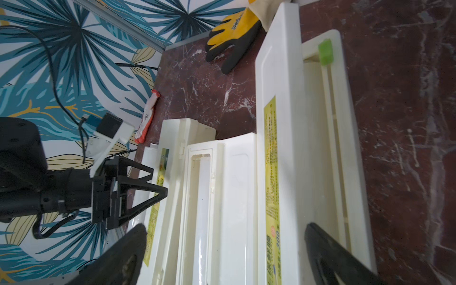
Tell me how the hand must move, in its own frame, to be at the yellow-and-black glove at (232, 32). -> Right 1.4 cm; up 12.8 cm; forward 34.6 cm.
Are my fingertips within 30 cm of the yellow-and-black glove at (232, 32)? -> Nope.
